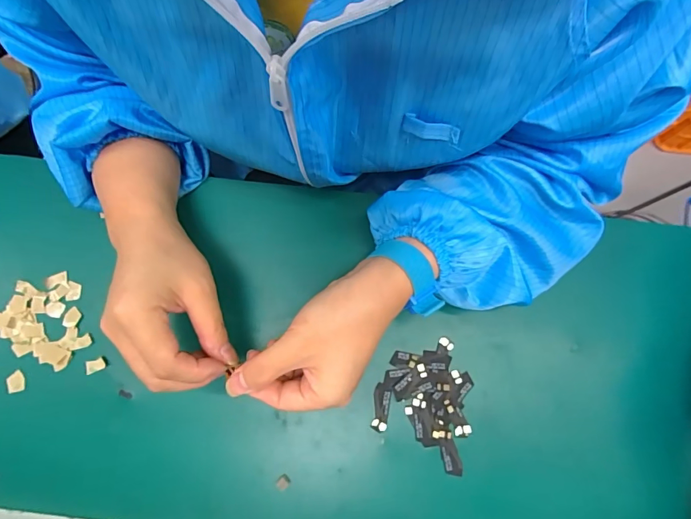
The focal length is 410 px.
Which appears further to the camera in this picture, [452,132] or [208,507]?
[208,507]

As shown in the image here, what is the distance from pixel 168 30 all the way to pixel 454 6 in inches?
6.64

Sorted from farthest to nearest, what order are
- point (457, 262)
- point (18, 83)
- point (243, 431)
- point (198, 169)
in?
point (18, 83) > point (198, 169) > point (243, 431) > point (457, 262)

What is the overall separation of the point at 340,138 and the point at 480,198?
117 mm

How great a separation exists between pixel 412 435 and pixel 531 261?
173 mm

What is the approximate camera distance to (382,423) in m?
0.342

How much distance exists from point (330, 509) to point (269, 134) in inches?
11.63

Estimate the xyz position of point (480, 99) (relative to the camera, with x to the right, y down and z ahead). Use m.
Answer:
(0.081, -0.096, 0.246)

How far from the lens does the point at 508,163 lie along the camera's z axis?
314 millimetres

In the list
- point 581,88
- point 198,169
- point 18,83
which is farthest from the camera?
point 18,83

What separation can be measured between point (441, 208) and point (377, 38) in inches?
4.74

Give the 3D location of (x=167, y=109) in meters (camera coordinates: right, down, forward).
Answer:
(-0.130, -0.109, 0.297)

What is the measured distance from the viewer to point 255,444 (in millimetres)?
338

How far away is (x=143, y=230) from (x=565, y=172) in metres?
0.313

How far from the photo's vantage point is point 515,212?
0.299 metres

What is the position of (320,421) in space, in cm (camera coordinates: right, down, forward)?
(-2.1, 13.6, 34.3)

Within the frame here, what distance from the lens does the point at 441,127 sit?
27.2cm

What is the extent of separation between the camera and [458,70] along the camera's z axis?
0.243 metres

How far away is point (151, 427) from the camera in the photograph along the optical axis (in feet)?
1.123

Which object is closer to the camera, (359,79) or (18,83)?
(359,79)

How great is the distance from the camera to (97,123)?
0.312m

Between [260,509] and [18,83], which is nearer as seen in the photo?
[260,509]

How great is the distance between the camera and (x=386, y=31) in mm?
229
